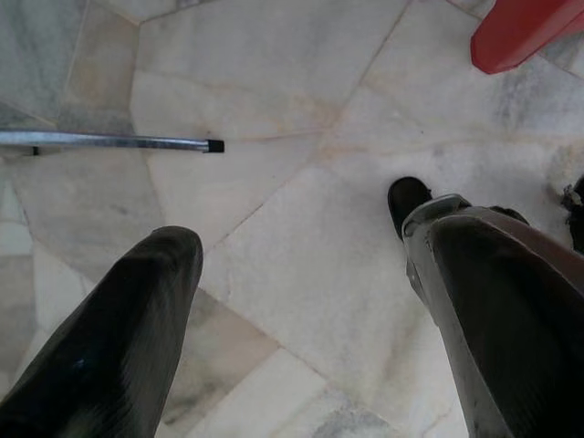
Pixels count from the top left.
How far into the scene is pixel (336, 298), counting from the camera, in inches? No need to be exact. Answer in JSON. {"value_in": 26}
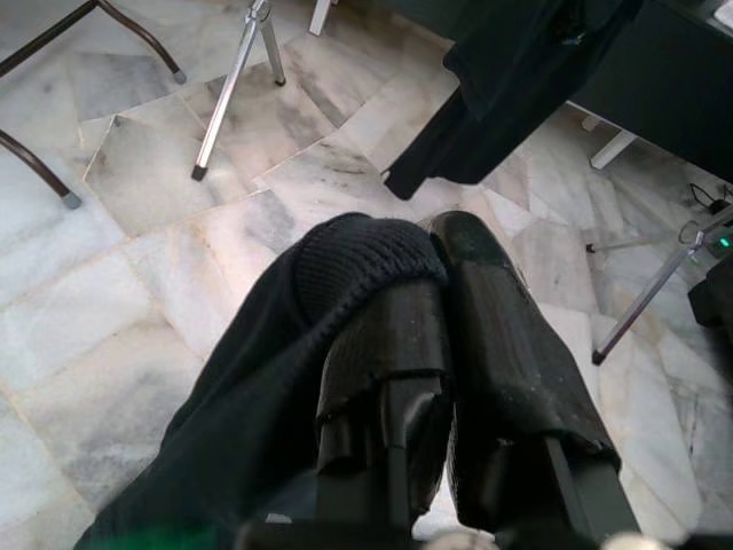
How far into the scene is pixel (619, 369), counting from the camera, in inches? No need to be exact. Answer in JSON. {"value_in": 45}
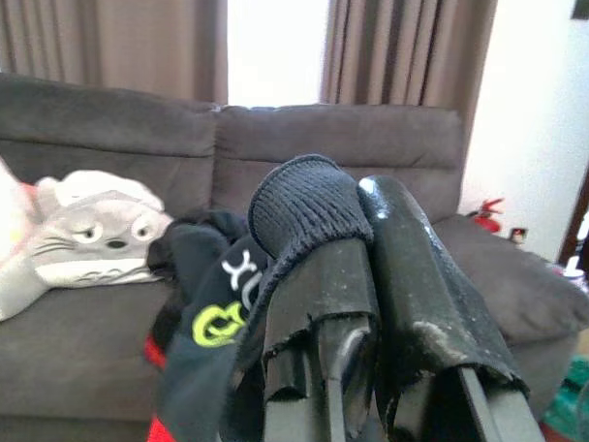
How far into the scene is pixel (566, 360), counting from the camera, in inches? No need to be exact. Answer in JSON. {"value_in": 36}
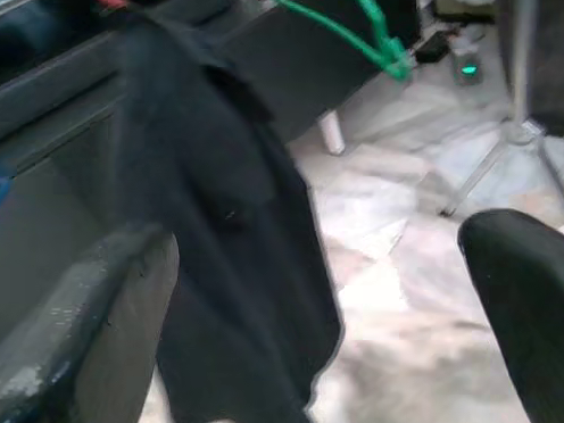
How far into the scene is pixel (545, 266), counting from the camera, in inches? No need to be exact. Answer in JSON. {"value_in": 3}
